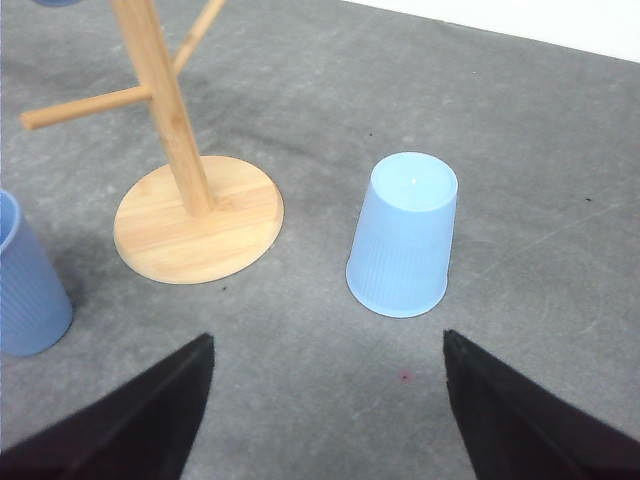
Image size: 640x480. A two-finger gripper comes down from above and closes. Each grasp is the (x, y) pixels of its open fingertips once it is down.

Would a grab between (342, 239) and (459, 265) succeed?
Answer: No

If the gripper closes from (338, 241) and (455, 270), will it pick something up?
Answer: No

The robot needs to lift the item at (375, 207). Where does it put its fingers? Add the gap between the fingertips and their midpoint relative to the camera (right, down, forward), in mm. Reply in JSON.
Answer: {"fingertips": [[348, 209], [466, 232]], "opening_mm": 82, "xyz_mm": [54, -12, 312]}

